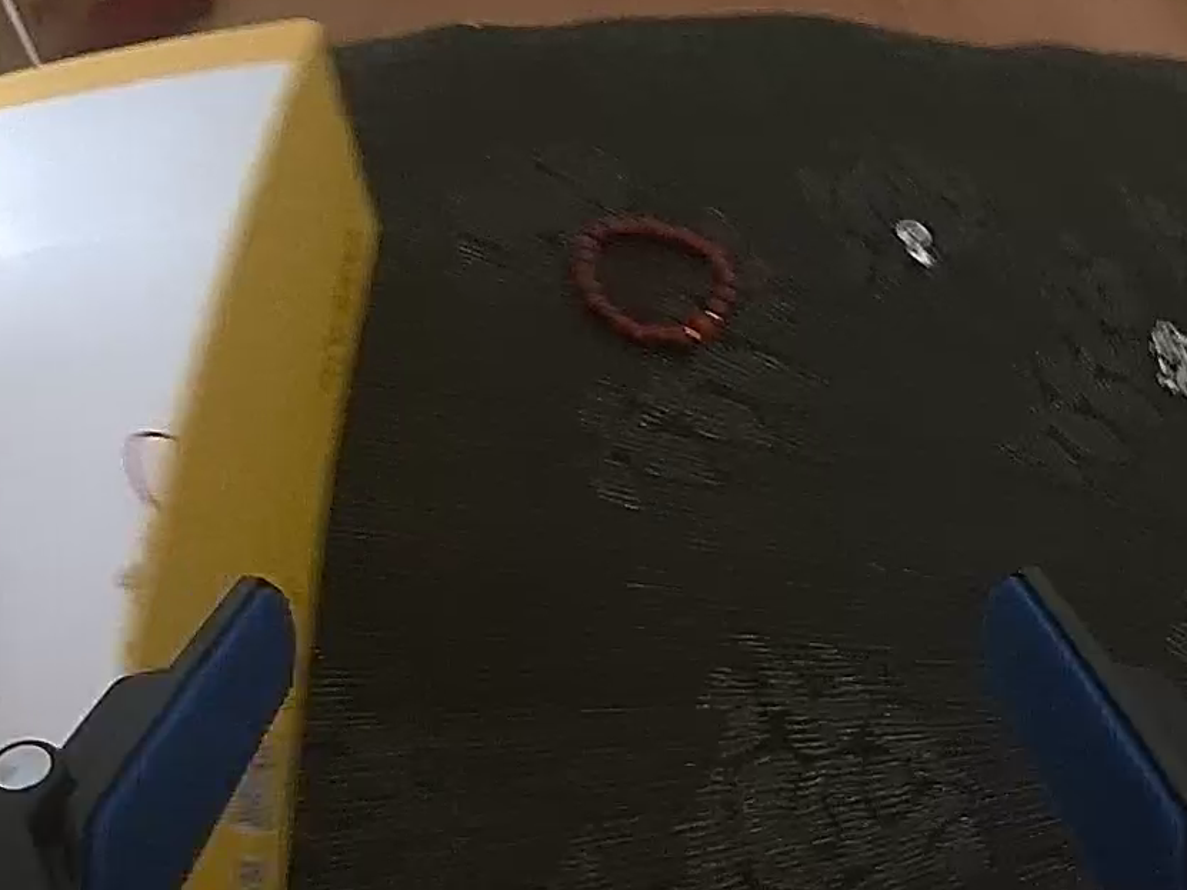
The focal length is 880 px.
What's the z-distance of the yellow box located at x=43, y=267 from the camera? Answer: 36.0 centimetres
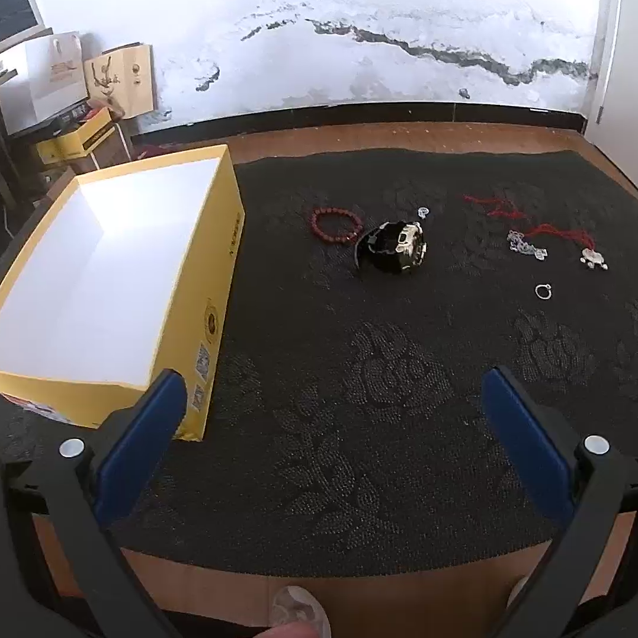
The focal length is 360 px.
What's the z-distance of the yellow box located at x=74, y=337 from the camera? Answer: 34.3 centimetres
